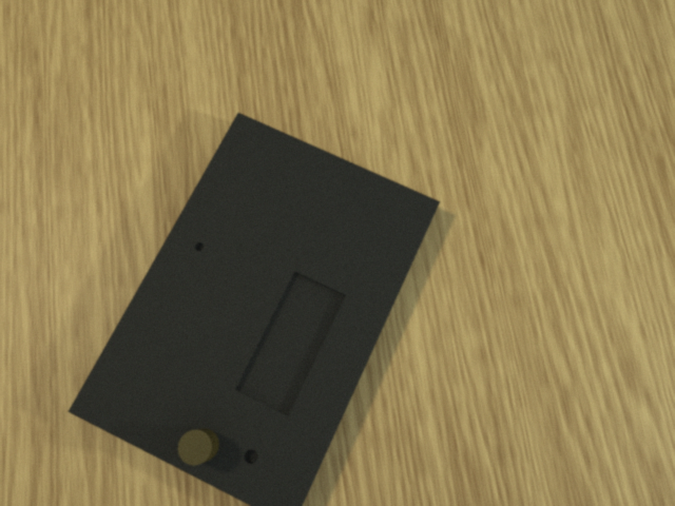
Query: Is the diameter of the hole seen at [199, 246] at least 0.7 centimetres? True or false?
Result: false
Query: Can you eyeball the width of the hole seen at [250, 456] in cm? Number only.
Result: 0.6
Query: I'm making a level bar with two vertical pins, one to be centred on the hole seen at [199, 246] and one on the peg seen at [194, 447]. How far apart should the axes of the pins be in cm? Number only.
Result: 8.8
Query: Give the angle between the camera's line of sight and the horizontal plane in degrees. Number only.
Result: 76
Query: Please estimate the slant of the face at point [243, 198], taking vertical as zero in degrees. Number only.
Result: 90
